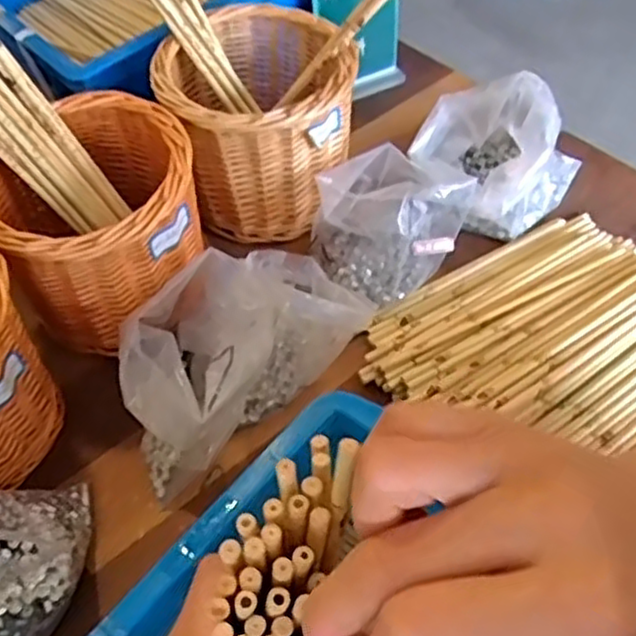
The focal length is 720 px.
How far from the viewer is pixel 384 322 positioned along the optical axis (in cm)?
61.0

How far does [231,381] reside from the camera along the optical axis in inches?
19.54

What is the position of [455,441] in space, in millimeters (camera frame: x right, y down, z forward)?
(38, 34, 198)

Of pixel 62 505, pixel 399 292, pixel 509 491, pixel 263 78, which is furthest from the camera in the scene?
pixel 263 78

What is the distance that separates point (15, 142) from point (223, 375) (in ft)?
0.819

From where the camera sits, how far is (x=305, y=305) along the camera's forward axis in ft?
1.715

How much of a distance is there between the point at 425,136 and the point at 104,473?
1.354ft

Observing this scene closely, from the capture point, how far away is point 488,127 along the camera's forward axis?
27.11 inches

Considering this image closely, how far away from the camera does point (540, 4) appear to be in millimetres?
2467

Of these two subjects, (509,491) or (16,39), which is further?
(16,39)

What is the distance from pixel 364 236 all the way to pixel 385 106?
30.2cm

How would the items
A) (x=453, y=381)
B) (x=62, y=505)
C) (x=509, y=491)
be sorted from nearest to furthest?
(x=509, y=491) → (x=62, y=505) → (x=453, y=381)

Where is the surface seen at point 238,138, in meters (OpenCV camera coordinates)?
(-0.064, -0.144, 0.575)

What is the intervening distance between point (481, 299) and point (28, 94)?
403 mm

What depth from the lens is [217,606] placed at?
0.226 metres

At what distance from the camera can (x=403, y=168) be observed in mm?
629

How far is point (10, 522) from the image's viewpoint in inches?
18.19

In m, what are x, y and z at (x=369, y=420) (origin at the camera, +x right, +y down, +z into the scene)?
(0.029, 0.057, 0.401)

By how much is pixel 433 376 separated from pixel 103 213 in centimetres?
29.6

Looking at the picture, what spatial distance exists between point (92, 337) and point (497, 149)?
1.416 feet

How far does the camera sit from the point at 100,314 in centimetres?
55.6

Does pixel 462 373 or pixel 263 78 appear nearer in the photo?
pixel 462 373

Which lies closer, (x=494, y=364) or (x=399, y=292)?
(x=494, y=364)
